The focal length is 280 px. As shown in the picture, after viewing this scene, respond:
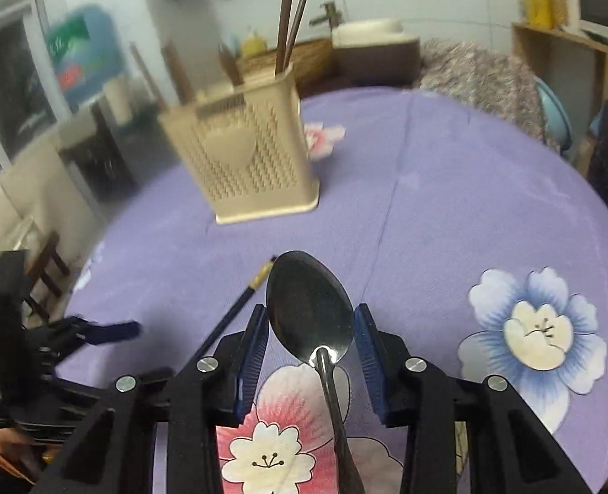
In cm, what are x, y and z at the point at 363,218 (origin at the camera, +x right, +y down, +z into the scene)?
(6.2, -3.0, 28.8)

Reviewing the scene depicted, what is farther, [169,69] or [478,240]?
[169,69]

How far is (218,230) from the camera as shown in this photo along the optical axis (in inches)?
13.37

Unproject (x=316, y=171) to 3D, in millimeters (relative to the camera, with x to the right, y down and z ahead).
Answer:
(16, -105, 379)

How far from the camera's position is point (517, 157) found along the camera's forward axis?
29.0 centimetres

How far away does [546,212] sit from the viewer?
21.9 centimetres

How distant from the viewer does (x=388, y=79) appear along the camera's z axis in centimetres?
61.7

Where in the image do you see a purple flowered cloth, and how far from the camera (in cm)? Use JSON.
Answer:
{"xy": [470, 200], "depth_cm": 26.4}

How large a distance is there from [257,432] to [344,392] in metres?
0.069

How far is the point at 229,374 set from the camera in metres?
0.077

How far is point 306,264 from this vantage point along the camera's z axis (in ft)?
0.459

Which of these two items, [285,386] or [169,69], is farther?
[169,69]

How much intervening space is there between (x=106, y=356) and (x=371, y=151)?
0.430 m

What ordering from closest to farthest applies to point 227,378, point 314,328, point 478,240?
point 227,378 < point 314,328 < point 478,240

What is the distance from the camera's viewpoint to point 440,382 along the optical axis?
0.065 m

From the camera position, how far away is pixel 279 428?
165 millimetres

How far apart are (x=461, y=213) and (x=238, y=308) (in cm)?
23.8

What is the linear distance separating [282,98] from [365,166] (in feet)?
0.547
